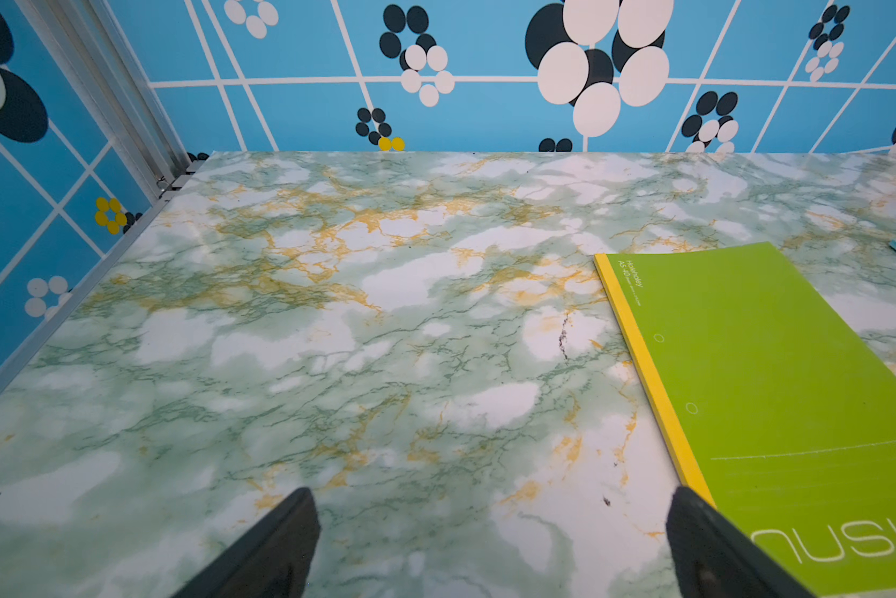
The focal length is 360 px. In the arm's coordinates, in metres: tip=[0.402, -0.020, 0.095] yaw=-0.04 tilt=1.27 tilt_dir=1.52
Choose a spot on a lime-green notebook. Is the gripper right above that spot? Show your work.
Lime-green notebook: pixel (805, 441)
Where the gripper would land: (474, 581)
Error right in the image: about 0.182 m
Error up in the image: about 0.060 m
Image right, in the arm's axes = (cos(yaw), sin(yaw)) = (cos(-0.04), sin(-0.04)) = (0.999, -0.040)
Image up, in the arm's axes = (-sin(yaw), cos(yaw)) = (0.040, 0.999)
Move = error right * image right + error up * image up = 0.182 * (0.999, -0.040) + 0.060 * (0.040, 0.999) = (0.184, 0.053) m
Target = tip + move = (0.402, -0.020) + (0.184, 0.053) = (0.586, 0.033) m
Length of the move = sqrt(0.184^2 + 0.053^2) = 0.191 m
Lined up (within 0.02 m)? 0.191 >= 0.02, so no
